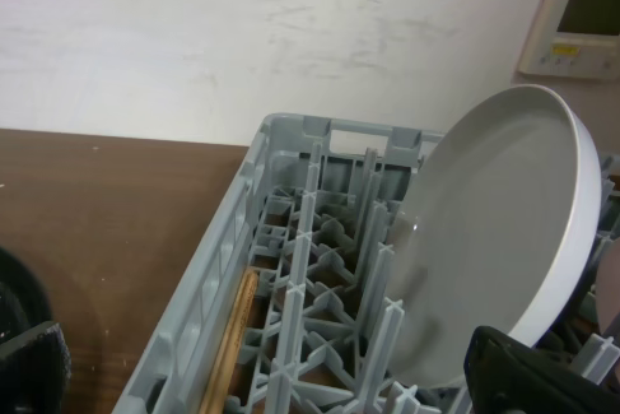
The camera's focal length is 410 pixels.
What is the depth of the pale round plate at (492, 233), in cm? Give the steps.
True size ≈ 17.7 cm
Edges: (429, 387), (553, 92)
Apparent size = √((553 − 429)² + (387 − 92)²) = 320 px
Distance = focal length × true size ÷ apparent size = 410 × 17.7 ÷ 320 = 22.7 cm
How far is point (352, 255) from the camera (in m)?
0.383
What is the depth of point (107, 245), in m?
0.400
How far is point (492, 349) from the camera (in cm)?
8.5
